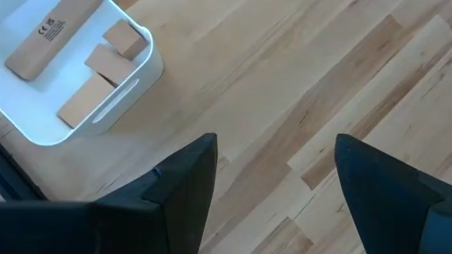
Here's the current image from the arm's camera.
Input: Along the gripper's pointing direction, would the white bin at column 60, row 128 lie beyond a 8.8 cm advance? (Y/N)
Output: Y
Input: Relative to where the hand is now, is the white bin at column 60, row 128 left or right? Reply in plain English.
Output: To line up with the white bin at column 60, row 128, the gripper must shift left.
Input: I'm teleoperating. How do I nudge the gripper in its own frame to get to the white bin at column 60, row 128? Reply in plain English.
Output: In the gripper's frame, the offset from the fingertips to the white bin at column 60, row 128 is 21.3 cm left, 7.3 cm down and 16.7 cm forward.
